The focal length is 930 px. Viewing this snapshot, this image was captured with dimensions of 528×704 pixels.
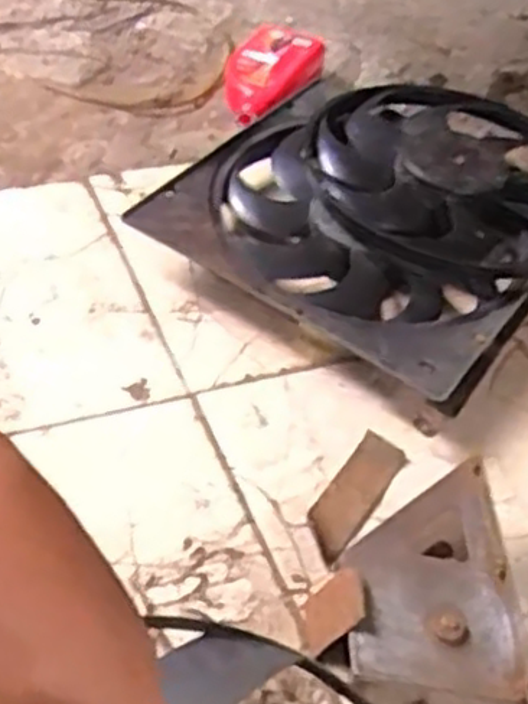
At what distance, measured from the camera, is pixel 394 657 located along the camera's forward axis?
0.745 metres

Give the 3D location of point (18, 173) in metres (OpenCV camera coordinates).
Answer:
(-0.304, -0.220, 1.147)

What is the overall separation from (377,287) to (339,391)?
15.7 centimetres

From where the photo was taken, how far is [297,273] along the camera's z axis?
1.110 meters

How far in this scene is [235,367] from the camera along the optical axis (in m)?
1.017

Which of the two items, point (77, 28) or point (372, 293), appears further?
point (77, 28)

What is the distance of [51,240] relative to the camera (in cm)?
109.2

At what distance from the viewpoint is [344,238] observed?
109.0 centimetres

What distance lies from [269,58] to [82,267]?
452 mm

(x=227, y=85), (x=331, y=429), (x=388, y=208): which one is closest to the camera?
(x=331, y=429)

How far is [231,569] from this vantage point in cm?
84.4

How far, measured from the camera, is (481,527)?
819 millimetres

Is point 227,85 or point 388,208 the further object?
point 227,85

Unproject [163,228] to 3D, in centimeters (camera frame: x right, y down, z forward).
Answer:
(-11.1, -13.6, 103.2)

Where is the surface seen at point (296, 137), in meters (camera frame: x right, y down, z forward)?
(0.042, -0.277, 1.217)

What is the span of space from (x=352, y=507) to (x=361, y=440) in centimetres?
7.5

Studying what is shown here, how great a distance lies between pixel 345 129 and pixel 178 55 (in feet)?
1.198

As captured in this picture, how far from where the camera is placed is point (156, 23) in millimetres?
1451

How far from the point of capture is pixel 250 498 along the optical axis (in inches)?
35.28

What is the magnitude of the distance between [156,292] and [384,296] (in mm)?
271

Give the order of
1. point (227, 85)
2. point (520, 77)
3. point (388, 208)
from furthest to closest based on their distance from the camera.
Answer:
point (520, 77) → point (227, 85) → point (388, 208)

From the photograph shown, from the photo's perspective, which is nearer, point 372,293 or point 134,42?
point 372,293

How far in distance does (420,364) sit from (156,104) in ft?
1.968
